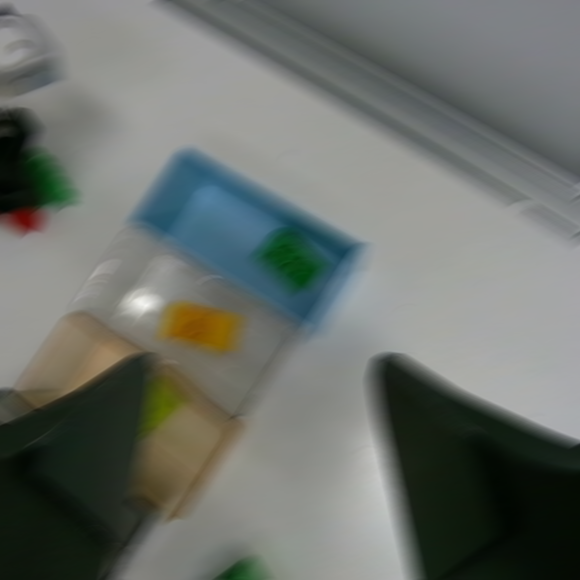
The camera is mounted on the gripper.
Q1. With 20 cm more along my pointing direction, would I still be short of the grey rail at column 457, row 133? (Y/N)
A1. Y

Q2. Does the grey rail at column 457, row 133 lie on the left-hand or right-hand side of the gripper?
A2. Right

